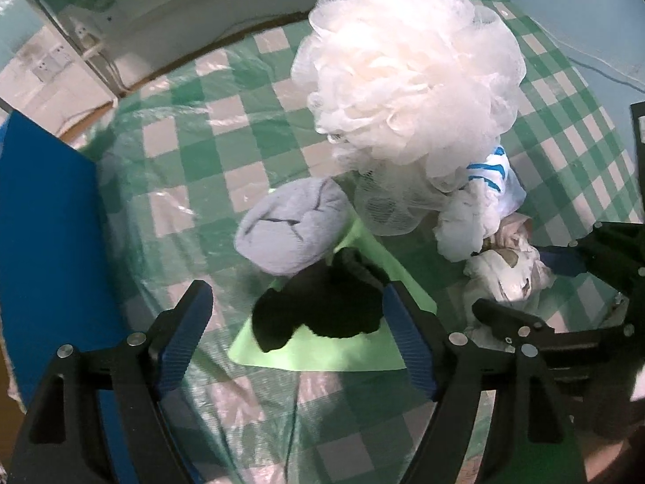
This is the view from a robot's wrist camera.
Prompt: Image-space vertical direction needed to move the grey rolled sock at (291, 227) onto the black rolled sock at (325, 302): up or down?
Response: down

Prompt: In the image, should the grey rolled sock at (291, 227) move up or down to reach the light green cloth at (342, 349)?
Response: down

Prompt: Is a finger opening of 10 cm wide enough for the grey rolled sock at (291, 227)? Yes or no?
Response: yes

